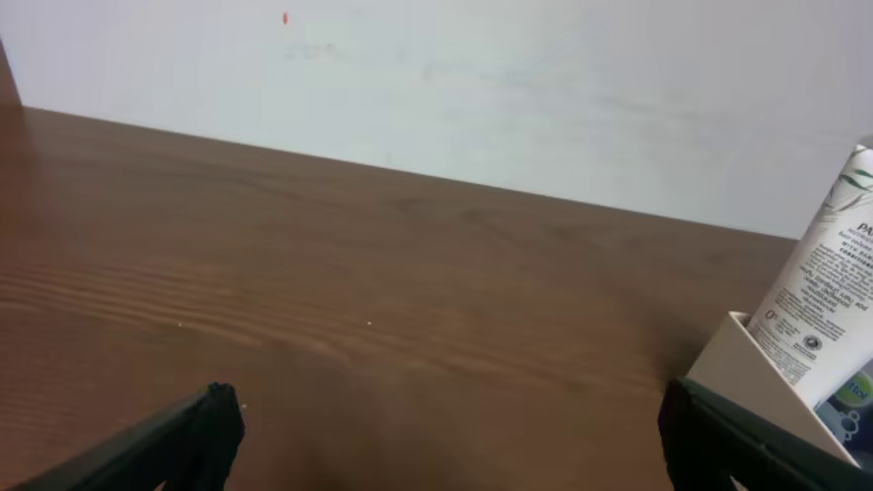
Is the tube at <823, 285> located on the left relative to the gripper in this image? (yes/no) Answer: No
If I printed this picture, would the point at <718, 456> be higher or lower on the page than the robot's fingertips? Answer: In the picture, the point at <718, 456> appears lower than the robot's fingertips.
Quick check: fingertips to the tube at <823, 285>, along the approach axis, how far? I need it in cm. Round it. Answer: Around 13cm to go.
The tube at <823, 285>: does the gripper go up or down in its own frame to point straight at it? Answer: The gripper should go down.
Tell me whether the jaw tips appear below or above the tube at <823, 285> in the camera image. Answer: The jaw tips appear below the tube at <823, 285> in the camera image.
